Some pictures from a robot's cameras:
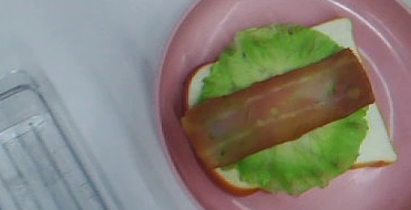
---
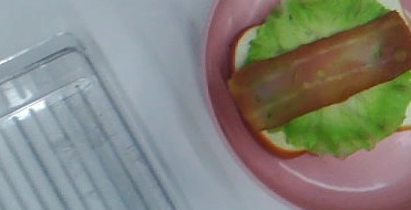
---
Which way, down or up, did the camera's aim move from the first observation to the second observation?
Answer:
Down
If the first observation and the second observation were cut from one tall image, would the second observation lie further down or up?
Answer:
Down
